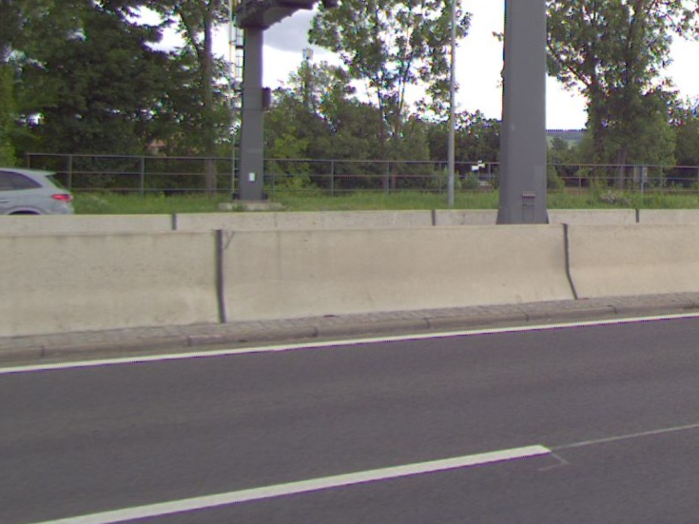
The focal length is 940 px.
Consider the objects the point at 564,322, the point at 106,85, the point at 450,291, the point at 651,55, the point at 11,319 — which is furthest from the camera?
the point at 651,55

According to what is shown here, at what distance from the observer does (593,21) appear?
37394mm

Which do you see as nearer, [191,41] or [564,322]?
[564,322]

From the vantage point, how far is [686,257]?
1012 cm

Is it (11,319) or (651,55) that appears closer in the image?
(11,319)

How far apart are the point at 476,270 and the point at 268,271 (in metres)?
2.02

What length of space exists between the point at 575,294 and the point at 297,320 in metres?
2.96

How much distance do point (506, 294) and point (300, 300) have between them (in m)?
2.03

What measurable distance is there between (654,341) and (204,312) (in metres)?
3.74

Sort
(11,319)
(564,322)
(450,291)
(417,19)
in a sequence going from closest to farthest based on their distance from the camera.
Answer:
1. (11,319)
2. (564,322)
3. (450,291)
4. (417,19)

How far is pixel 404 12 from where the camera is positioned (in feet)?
110

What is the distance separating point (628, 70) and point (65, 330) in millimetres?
34475

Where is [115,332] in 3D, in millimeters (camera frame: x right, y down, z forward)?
(-1718, 489, 7694)

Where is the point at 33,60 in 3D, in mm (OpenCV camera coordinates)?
(-9686, -6177, 31496)

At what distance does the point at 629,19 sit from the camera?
122ft

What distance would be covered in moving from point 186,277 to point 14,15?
19244 mm

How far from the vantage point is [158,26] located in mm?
32311

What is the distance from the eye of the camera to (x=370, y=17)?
37.4 m

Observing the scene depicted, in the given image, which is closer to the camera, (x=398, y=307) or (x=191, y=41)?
(x=398, y=307)

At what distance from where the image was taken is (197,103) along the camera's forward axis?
115 ft

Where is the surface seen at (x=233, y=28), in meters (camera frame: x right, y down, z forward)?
(-3.27, -6.54, 27.83)

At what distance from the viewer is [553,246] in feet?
31.2

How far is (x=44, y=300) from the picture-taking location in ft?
25.9
